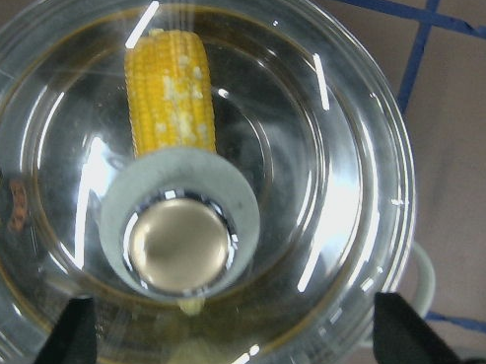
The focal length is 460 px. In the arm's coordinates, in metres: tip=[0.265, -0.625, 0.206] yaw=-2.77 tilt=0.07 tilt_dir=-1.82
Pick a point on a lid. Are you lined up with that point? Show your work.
Lid: at (34, 149)
Going straight down, the gripper lands at: (228, 294)
Offset right in the picture ≈ -0.107 m
Offset up in the picture ≈ 0.047 m
Picture right, in the arm's axes = (cos(yaw), sin(yaw)) = (cos(-2.77), sin(-2.77)) = (-0.932, -0.363)
Picture up, in the arm's axes = (-sin(yaw), cos(yaw)) = (0.363, -0.932)
Move = offset right × picture right + offset up × picture up = -0.107 × (-0.932, -0.363) + 0.047 × (0.363, -0.932) = (0.117, -0.005) m
New position = tip + move = (0.265, -0.625) + (0.117, -0.005) = (0.382, -0.630) m
Length of the move = √(0.117² + (-0.005)²) = 0.117 m
Lined up (within 0.02 m)? 0.117 ≥ 0.02, so no
